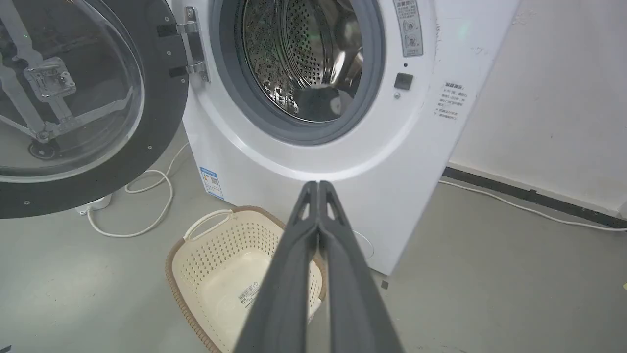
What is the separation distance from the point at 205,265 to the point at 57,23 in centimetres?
51.7

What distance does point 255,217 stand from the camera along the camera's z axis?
0.596m

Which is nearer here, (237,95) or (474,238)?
(237,95)

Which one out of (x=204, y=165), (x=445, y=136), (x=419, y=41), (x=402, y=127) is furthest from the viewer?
(x=204, y=165)

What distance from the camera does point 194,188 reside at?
2.821 feet

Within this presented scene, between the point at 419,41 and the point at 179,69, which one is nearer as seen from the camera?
the point at 419,41

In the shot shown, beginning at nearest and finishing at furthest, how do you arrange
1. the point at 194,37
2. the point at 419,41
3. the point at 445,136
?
the point at 419,41 < the point at 445,136 < the point at 194,37

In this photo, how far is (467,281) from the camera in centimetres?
62.2

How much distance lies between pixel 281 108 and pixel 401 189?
0.345 meters

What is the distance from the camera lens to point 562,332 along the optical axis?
52.0 centimetres

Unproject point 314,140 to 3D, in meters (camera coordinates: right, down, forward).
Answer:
(0.007, -0.068, 0.484)

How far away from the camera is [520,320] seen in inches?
21.38

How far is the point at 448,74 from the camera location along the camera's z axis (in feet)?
0.986

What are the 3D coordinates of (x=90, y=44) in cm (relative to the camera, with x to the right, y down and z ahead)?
(-32.8, -19.4, 34.0)

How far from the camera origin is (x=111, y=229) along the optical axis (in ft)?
2.321

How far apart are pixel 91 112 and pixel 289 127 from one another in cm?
34.0

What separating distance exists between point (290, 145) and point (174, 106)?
25.1cm

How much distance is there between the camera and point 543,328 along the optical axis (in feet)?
1.735

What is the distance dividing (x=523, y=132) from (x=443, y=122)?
0.649 metres

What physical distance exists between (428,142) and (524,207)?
0.761m

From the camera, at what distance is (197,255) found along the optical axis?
0.547 metres

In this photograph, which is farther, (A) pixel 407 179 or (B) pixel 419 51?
(A) pixel 407 179

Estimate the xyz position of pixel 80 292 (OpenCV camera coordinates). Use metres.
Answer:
(-0.569, 0.291, 0.559)
